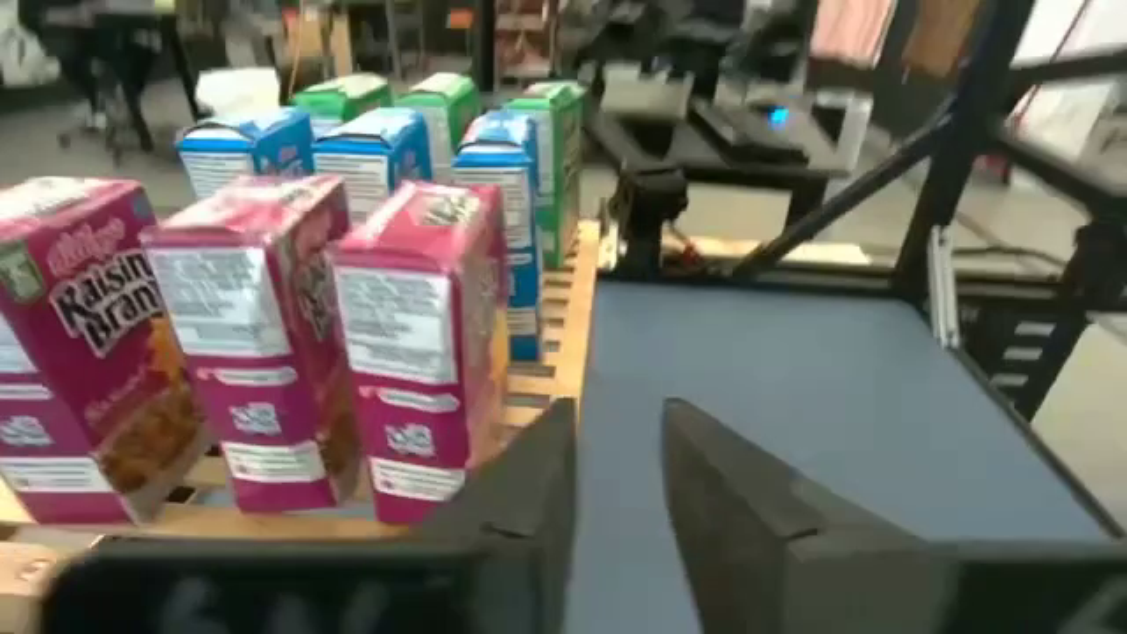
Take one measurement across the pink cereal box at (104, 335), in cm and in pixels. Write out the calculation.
Physical size ≈ 13.1 cm
Endpoints: (104, 180), (104, 522)
Size in the image = 522 - 180 = 342 px
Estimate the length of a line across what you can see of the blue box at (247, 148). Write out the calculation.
Physical size ≈ 6.7 cm
Endpoints: (185, 163), (310, 134)
Size in the image = √((310 - 185)² + (163 - 134)²) = 128 px
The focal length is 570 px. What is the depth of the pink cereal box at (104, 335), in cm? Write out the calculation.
Distance = focal length · physical size / size in the image = 570 · 13.1 / 342 = 21.8 cm
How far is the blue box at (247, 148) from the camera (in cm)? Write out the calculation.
Distance = focal length · physical size / size in the image = 570 · 6.7 / 128 = 29.8 cm
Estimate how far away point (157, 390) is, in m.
0.231
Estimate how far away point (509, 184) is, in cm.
27.0
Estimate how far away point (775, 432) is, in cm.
53.2
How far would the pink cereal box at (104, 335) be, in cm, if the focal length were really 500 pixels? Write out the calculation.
Distance = focal length · physical size / size in the image = 500 · 13.1 / 342 = 19.2 cm
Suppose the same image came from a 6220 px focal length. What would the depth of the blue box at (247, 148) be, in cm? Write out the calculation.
Distance = focal length · physical size / size in the image = 6220 · 6.7 / 128 = 325.6 cm
